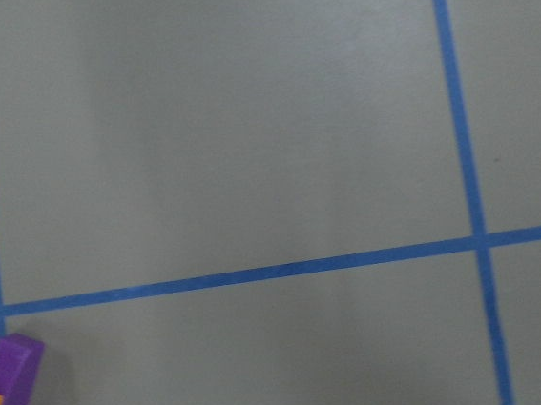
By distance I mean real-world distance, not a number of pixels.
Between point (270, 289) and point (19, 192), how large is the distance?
23.1 centimetres

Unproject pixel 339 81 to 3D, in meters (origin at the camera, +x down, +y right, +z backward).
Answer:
(-0.094, 0.053, -0.341)

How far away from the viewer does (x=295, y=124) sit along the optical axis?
0.345m

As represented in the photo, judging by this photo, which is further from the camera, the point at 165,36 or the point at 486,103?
the point at 165,36

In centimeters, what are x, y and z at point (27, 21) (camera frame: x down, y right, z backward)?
(-15.9, -21.3, -38.3)

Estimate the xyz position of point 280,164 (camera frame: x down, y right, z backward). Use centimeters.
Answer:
(-3.0, 0.8, -34.5)

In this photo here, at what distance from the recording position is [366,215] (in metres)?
0.334

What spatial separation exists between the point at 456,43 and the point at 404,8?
4.8 centimetres

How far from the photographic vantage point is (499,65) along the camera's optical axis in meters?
0.325

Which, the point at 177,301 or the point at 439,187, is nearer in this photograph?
the point at 439,187

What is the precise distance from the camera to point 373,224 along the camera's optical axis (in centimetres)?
33.3

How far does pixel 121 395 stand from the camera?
1.163ft

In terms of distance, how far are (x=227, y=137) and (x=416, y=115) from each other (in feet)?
0.478

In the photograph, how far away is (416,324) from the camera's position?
32.5 cm

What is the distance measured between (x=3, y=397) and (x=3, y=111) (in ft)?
0.776

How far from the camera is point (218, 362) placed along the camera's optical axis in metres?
0.345

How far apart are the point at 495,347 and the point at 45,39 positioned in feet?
1.433

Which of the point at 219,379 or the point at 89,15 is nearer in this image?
the point at 219,379

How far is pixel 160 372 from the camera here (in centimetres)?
35.1

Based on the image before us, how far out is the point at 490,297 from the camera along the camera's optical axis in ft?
1.044

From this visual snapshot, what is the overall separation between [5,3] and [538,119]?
44.9 centimetres
